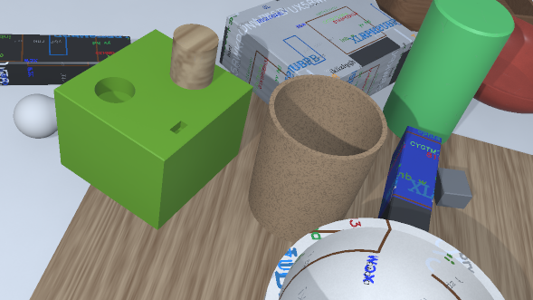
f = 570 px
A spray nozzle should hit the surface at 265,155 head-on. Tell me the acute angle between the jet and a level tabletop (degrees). 1°.
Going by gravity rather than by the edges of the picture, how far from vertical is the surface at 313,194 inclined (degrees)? 1°.
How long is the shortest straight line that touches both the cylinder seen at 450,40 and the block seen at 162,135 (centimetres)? 10 cm.
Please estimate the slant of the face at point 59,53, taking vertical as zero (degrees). 90°.
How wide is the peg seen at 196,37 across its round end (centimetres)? 2 cm.
